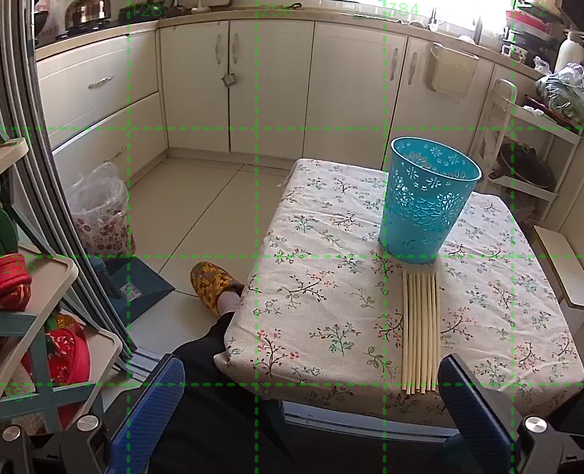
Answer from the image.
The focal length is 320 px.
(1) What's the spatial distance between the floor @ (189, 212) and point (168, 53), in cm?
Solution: about 80 cm
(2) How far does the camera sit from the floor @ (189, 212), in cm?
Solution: about 125 cm
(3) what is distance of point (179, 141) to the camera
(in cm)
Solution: about 154 cm
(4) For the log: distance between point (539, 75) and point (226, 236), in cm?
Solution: about 145 cm
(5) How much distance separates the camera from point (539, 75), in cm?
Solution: about 87 cm
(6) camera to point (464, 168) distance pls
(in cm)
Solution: about 42 cm
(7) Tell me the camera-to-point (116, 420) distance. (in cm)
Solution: about 7 cm
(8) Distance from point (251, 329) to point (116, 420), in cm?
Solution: about 28 cm
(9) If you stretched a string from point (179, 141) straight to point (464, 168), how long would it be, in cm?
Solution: about 146 cm
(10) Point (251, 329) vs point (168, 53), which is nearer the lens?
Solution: point (251, 329)
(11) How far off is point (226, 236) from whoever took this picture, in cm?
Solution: about 115 cm
